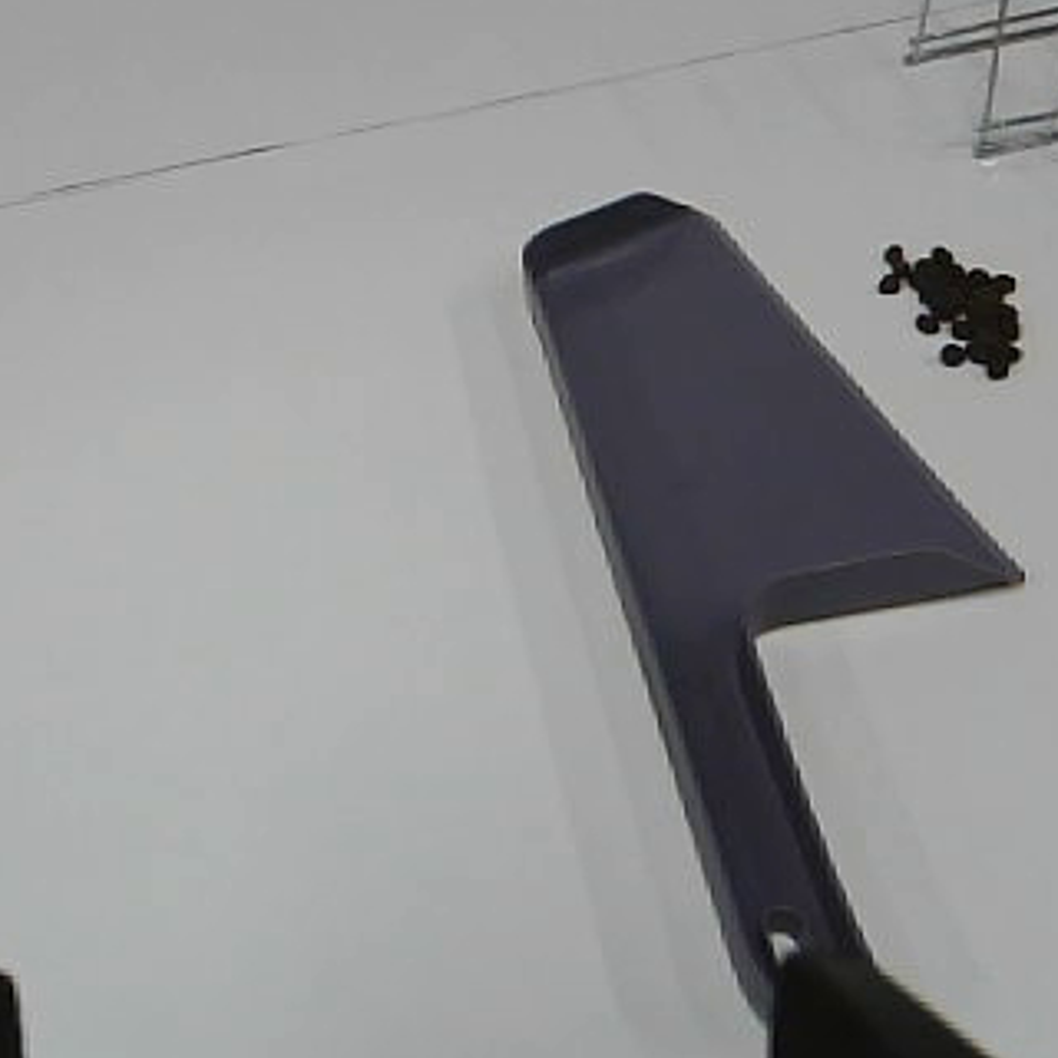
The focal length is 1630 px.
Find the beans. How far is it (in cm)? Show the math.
Pixel: (953, 305)
Edges: (880, 279), (1020, 339)
Apparent size = √((1020 - 880)² + (339 - 279)²) = 152 px
Real size ≈ 5.2 cm
Depth = focal length · real size / apparent size = 1630 · 5.2 / 152 = 55.8 cm
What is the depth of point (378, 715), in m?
0.480
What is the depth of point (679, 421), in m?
0.541
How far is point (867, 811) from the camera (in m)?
0.435
